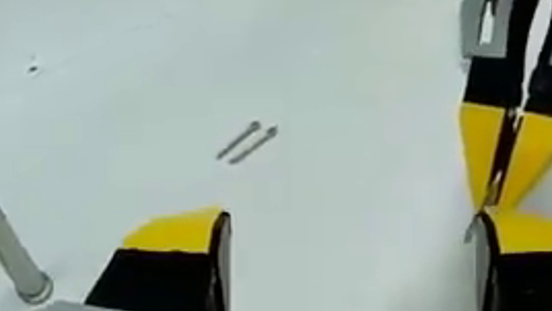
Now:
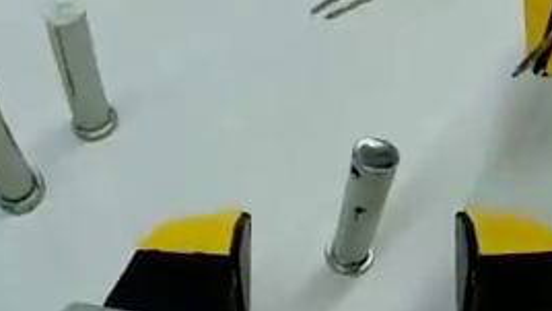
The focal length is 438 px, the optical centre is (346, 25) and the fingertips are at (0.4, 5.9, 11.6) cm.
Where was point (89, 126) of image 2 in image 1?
[29, 293]
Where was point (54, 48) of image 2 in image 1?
out of view
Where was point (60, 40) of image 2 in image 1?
out of view
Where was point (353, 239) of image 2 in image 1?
out of view
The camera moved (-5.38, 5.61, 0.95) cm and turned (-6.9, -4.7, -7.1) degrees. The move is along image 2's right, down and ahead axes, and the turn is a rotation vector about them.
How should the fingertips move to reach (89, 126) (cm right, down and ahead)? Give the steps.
In image 1: (29, 293)
Lens distortion: too large to triangulate
Estimated depth ~ 18.0 cm
Right of the camera ~ -12.4 cm
Down from the camera ~ 4.9 cm
Offset = (right, down, depth) - fingertips = (-12.4, 4.9, 18.0) - (0.4, 5.9, 11.6) = (-12.8, -1.0, 6.4) cm
Between the fingers? no
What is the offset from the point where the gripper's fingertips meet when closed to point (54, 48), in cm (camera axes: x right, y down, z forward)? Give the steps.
In image 1: out of view, so can't triangulate
Estimated depth ~ 15.8 cm
Right of the camera ~ -12.6 cm
Down from the camera ~ 1.0 cm
Offset = (right, down, depth) - fingertips = (-12.6, 1.0, 15.8) - (0.4, 5.9, 11.6) = (-13.0, -4.9, 4.2) cm
Between the fingers? no
